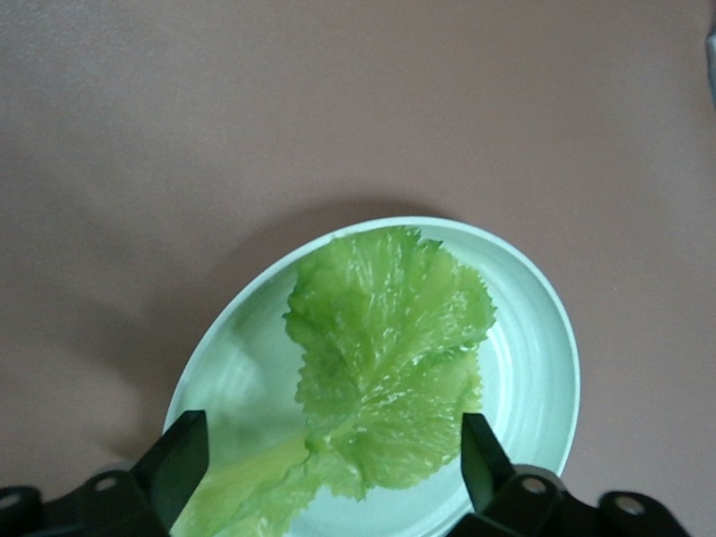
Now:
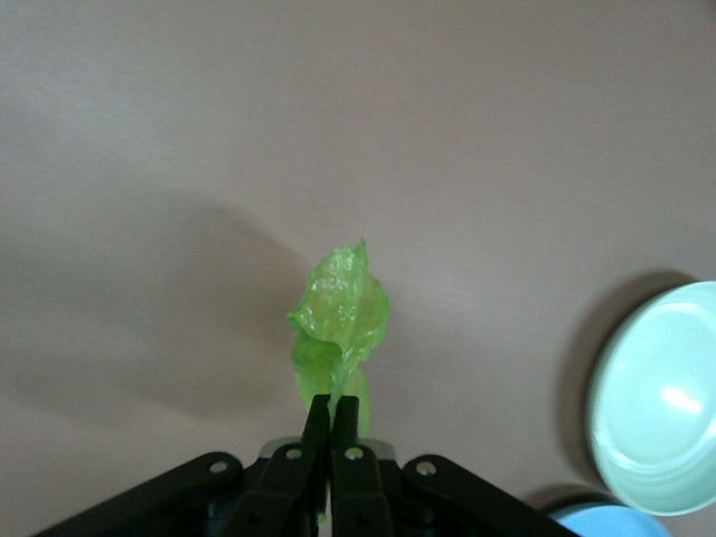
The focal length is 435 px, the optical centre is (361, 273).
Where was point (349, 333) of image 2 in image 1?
moved
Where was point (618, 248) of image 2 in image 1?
[373, 127]
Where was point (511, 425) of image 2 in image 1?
[30, 363]
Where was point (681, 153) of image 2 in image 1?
[535, 34]
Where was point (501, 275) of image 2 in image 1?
[94, 40]
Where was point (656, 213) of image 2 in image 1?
[463, 105]
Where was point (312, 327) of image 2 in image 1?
moved
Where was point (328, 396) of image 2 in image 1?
on the gripper
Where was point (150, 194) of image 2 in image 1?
out of view
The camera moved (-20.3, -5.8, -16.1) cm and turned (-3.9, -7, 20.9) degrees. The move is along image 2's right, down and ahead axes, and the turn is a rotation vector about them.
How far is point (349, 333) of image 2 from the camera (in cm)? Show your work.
Same point in image 1: it moved, so can't triangulate
Depth: about 16.1 cm
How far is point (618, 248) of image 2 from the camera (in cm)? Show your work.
Same point in image 1: (373, 127)
Lens distortion: small
With the camera's turn undone = (373, 127) rotated by (3.9, 7, -20.9) degrees = (366, 89)
Disparity in x = 366 - 618 = -252 px
Pixels from centre = 366 - 361 = 5 px
Depth = (focal length * move right - pixels from centre * move ahead) / disparity = (435 * (-20.3) - 5 * (-16.1)) / (-252) = (-8830.5 - (-80.5)) / (-252) = -8750 / (-252) = 34.7 cm
